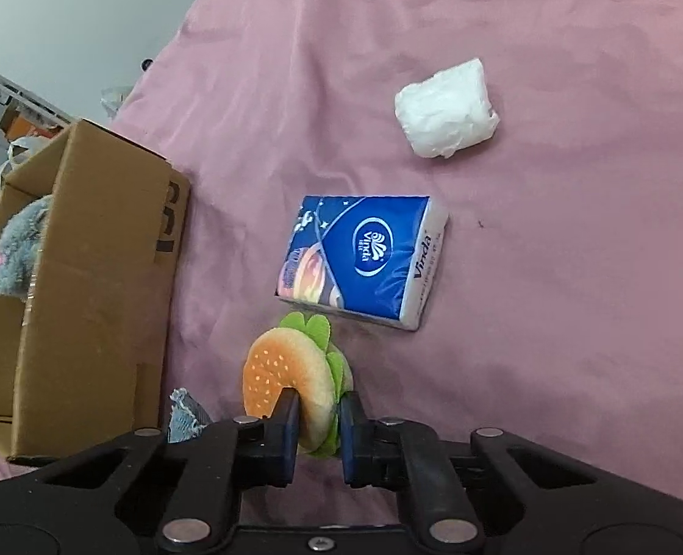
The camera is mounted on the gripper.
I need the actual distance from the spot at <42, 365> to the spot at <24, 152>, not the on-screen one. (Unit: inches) 47.3
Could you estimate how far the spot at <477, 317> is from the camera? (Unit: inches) 6.6
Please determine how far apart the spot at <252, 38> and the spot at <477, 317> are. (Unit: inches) 11.0
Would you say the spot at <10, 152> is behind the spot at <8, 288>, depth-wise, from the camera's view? Yep.
